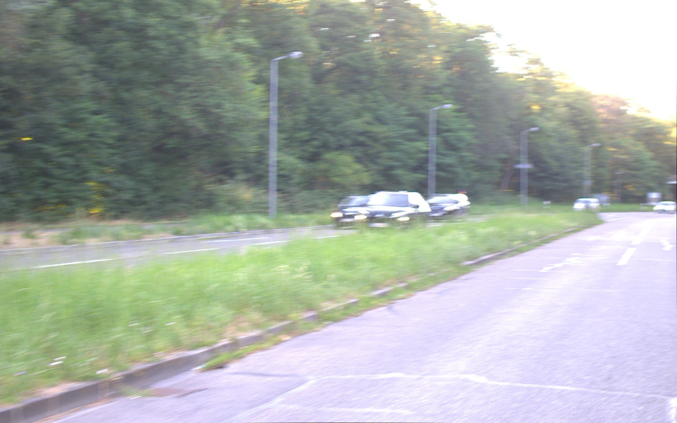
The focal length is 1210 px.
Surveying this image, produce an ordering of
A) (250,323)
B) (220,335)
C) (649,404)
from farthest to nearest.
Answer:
(250,323)
(220,335)
(649,404)

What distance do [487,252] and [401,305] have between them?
36.0ft

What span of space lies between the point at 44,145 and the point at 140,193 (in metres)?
7.16

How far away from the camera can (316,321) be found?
1427 centimetres

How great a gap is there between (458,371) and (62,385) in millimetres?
3721

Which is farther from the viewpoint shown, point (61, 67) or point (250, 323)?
point (61, 67)

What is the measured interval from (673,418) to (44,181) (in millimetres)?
33236

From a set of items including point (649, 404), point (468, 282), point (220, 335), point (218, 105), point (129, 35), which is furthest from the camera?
point (218, 105)

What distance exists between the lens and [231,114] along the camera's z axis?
48.1 meters

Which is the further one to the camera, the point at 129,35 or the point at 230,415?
the point at 129,35

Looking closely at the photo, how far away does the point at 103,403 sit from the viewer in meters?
8.94

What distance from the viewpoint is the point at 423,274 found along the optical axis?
68.9ft

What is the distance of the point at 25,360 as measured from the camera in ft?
28.2

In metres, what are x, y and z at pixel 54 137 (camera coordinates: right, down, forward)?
(-9.46, -2.32, 40.57)

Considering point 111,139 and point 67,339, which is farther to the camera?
point 111,139

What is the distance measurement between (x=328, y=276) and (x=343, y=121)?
2444 inches

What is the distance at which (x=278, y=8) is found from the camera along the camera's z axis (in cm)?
6933

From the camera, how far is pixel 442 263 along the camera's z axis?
2321cm

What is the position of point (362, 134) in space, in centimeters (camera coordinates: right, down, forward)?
(166, -463, 7718)

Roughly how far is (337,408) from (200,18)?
128 ft

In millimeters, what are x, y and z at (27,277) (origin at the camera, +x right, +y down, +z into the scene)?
(-2790, 630, 10918)

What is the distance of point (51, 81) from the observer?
3861cm

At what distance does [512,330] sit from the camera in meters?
14.1
